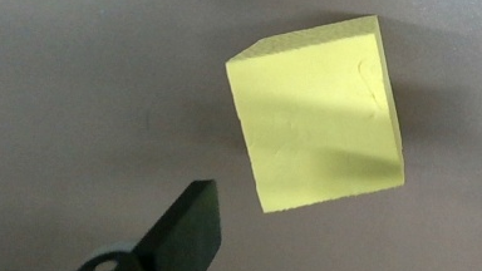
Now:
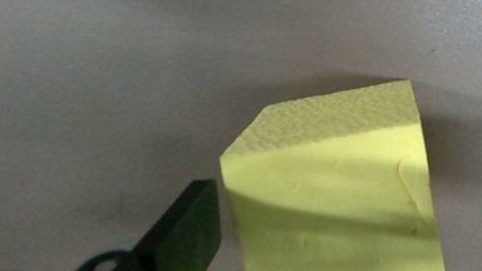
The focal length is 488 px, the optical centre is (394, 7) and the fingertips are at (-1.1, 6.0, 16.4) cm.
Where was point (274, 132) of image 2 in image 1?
[266, 48]
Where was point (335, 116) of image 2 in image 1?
[314, 37]
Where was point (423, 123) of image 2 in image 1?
[389, 50]
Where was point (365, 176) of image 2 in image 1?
[334, 73]
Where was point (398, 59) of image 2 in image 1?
out of view
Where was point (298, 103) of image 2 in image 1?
[286, 34]
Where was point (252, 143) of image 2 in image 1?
[249, 54]
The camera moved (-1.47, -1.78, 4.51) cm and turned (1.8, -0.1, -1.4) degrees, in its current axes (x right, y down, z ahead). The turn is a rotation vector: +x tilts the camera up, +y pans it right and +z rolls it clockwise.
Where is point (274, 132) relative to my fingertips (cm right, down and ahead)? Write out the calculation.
Match in image 1: (266, 48)
Lens distortion: small
Without the rotation = (266, 48) rotated by (-1.8, 0.1, 1.4) degrees = (265, 60)
Parallax in y = 60 - 132 = -72 px
Pixels from centre = 60 - 7 = 53 px
Depth = (focal length · move down - pixels from centre · move ahead) / parallax = (488 · (-1.78) - 53 · 4.51) / (-72) = (-868.64 - 239.03) / (-72) = -1107.67 / (-72) = 15.4 cm
Right of the camera = (x - centre x) · depth / focal length = (274 - 394) · 15.4 / 488 = -3.8 cm
Down from the camera = (y - centre y) · depth / focal length = (132 - 7) · 15.4 / 488 = 3.9 cm
From the fingertips = (right, down, depth) - fingertips = (-3.8, 3.9, 15.4) - (-1.1, 6.0, 16.4) = (-2.7, -2.1, -1.0) cm
Between the fingers? no
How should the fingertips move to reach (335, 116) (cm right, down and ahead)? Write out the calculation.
Match in image 1: (314, 37)
Lens distortion: small
Without the rotation = (314, 37) rotated by (-1.8, 0.1, 1.4) degrees = (314, 50)
Parallax in y = 50 - 116 = -66 px
Pixels from centre = 50 - 7 = 43 px
Depth = (focal length · move down - pixels from centre · move ahead) / parallax = (488 · (-1.78) - 43 · 4.51) / (-66) = (-868.64 - 193.93) / (-66) = -1062.57 / (-66) = 16.1 cm
Right of the camera = (x - centre x) · depth / focal length = (335 - 394) · 16.1 / 488 = -1.9 cm
Down from the camera = (y - centre y) · depth / focal length = (116 - 7) · 16.1 / 488 = 3.6 cm
From the fingertips = (right, down, depth) - fingertips = (-1.9, 3.6, 16.1) - (-1.1, 6.0, 16.4) = (-0.8, -2.4, -0.3) cm
Between the fingers? no
